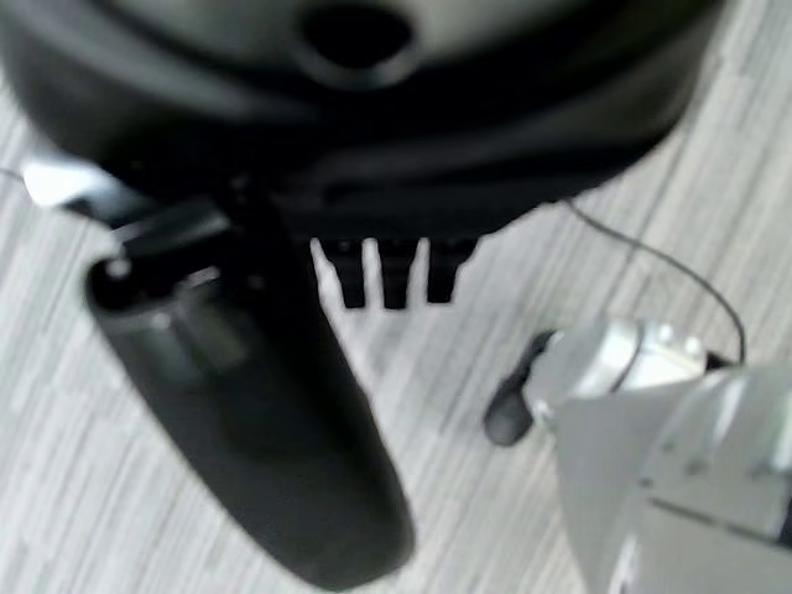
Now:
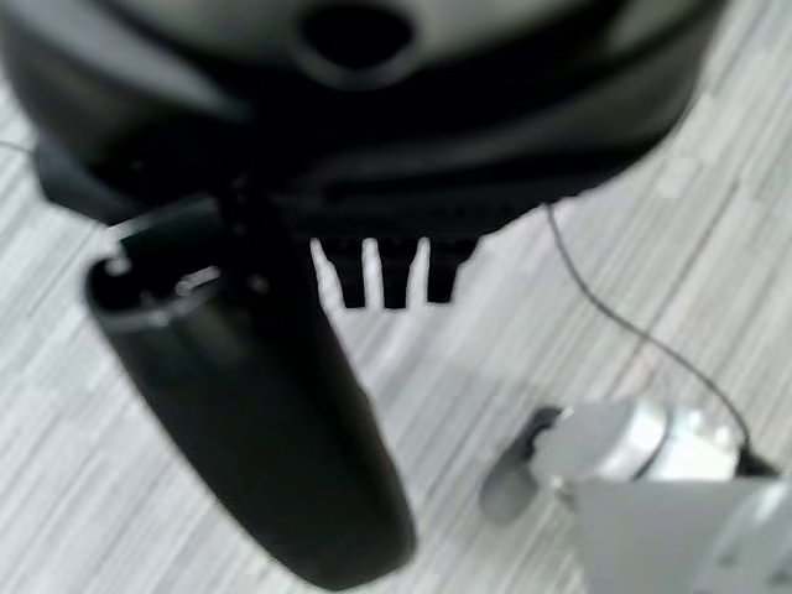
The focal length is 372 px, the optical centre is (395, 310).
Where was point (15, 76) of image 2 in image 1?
on the gripper
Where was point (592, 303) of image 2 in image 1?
[579, 219]
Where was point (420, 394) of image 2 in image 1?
[418, 338]
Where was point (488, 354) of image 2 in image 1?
[479, 289]
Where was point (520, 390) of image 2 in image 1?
[517, 319]
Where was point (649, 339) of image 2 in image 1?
[640, 246]
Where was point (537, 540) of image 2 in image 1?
[550, 454]
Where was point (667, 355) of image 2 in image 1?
[660, 259]
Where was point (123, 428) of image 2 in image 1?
hidden
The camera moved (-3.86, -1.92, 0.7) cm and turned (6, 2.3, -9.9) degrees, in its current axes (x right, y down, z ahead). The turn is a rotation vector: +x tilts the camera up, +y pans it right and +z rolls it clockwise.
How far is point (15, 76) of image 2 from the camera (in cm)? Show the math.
Match in image 1: it moves with the camera, so can't triangulate
Depth by eye: about 4.4 cm
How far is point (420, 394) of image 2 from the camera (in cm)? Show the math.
Match in image 1: (418, 338)
Lens distortion: small
With the camera's turn undone = (418, 338) rotated by (-6, -2.3, 9.9) degrees = (395, 380)
Disparity in x = 395 - 420 = -25 px
Pixels from centre = 395 - 395 = 0 px
Depth = (focal length * move right - pixels from centre * move ahead) / disparity = (372 * (-3.86) - 0 * 0.7) / (-25) = (-1435.92 - 0) / (-25) = -1435.92 / (-25) = 57.4 cm
